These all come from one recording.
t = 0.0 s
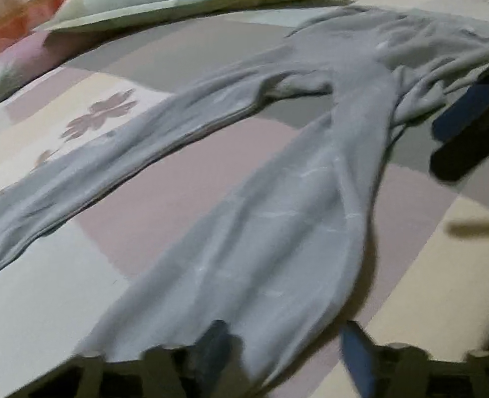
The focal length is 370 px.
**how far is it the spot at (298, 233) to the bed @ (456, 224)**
~0.091 metres.

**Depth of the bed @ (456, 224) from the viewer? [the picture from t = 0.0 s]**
~0.186 metres.

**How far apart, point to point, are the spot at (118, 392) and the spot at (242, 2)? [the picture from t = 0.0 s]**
~0.744 metres.

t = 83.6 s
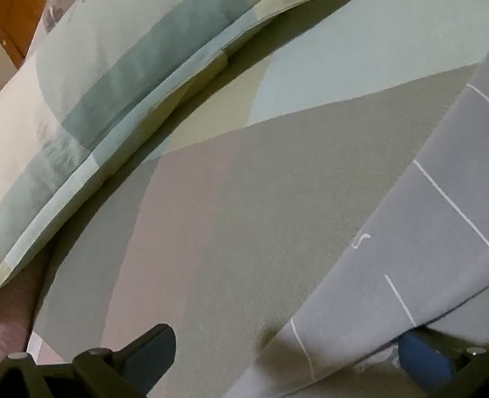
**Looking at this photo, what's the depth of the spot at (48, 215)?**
~0.401 metres.

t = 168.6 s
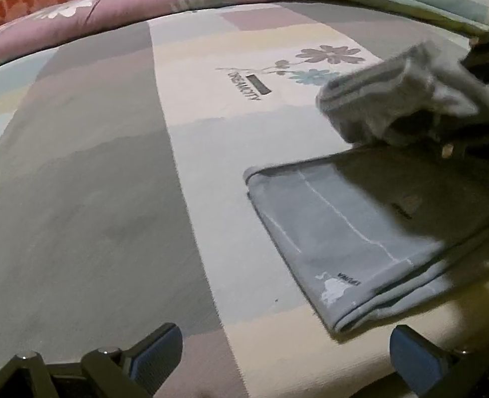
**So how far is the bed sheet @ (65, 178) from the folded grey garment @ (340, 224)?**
~0.254 metres.

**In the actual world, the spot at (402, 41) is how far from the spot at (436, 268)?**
~0.548 metres.

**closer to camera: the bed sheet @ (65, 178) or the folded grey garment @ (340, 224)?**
The folded grey garment.

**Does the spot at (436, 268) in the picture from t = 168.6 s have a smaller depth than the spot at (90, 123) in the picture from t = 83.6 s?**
Yes.

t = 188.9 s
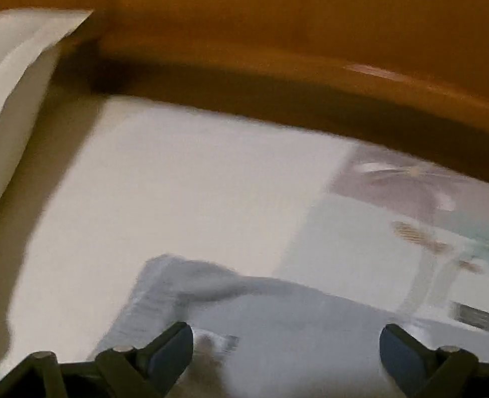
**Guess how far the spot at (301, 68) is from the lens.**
~0.329 metres.

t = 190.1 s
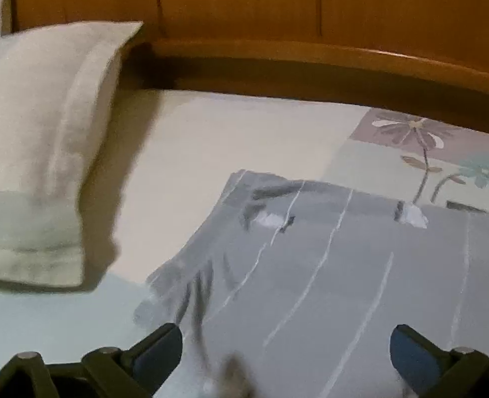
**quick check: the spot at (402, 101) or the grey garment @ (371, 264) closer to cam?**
The grey garment @ (371, 264).

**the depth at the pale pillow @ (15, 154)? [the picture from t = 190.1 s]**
~0.255 metres.

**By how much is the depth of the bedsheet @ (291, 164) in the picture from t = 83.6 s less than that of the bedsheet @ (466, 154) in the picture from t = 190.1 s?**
0.120 metres.

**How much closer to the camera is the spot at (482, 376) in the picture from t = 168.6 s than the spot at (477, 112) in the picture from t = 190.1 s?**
0.297 metres.

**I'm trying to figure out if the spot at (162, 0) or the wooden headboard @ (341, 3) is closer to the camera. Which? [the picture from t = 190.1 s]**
The wooden headboard @ (341, 3).

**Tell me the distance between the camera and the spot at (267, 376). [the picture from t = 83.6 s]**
~0.145 metres.

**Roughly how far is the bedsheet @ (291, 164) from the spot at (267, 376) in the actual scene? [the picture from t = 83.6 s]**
~0.118 metres.

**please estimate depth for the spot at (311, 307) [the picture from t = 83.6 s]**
~0.148 metres.

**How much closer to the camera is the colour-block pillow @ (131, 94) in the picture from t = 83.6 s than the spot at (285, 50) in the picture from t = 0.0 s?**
0.060 metres.

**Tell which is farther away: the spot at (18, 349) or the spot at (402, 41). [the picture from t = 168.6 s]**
The spot at (402, 41).

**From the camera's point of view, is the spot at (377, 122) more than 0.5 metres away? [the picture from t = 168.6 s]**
No.

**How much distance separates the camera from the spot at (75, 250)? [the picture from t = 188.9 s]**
~0.237 metres.

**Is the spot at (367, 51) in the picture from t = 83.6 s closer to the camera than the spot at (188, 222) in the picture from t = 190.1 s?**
Yes.

